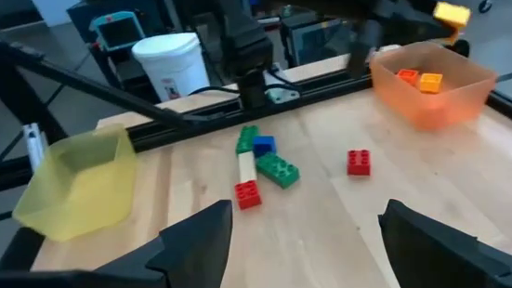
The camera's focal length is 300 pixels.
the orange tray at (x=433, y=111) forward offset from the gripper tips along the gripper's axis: 13.8in
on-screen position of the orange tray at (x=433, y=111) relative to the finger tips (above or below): above
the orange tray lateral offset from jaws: right: 8.6in
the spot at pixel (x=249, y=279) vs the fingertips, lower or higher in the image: lower
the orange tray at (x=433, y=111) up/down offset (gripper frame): down: 1.4in
